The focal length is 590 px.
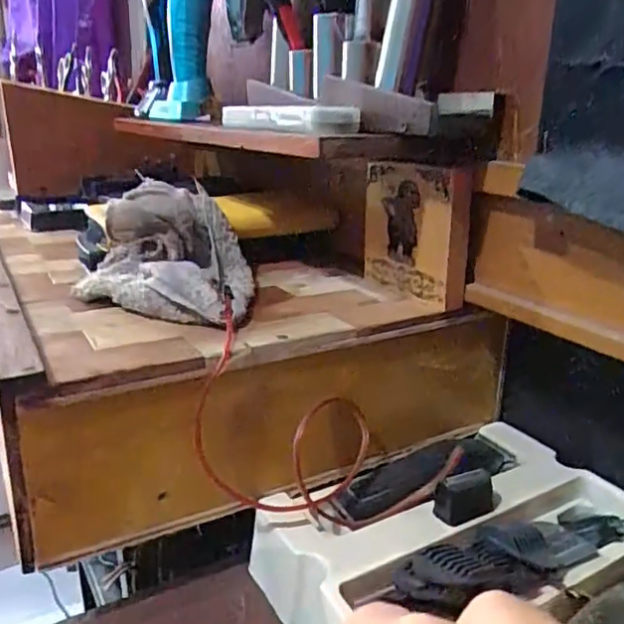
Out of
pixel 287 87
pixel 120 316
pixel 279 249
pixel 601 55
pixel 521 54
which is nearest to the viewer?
pixel 601 55

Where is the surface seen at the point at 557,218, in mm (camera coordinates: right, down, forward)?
(146, -56, 353)

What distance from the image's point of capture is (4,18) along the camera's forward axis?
2.09 metres

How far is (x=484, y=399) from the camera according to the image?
1.553ft

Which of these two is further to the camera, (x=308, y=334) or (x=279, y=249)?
(x=279, y=249)

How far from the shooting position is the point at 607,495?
0.40 m

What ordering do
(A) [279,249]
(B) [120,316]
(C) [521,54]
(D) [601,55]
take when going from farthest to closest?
1. (A) [279,249]
2. (B) [120,316]
3. (C) [521,54]
4. (D) [601,55]

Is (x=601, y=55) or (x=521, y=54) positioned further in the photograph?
(x=521, y=54)

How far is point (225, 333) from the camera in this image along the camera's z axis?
370mm

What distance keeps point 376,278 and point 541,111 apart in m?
0.18

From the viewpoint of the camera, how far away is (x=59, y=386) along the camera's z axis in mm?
301

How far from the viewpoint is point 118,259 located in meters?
0.44

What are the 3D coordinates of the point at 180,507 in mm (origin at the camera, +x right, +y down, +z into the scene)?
(-79, 117, 355)

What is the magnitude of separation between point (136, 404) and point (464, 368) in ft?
0.81

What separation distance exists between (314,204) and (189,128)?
137 millimetres

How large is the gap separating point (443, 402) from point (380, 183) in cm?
17.6

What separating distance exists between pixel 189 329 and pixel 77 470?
108 millimetres

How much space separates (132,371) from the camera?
1.056ft

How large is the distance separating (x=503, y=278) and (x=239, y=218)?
24.5 centimetres

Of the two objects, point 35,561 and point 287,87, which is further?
point 287,87

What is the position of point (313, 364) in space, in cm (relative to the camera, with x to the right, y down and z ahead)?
(0.1, 3.4, 38.2)

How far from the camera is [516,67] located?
353mm

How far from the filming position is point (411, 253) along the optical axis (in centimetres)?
43.5
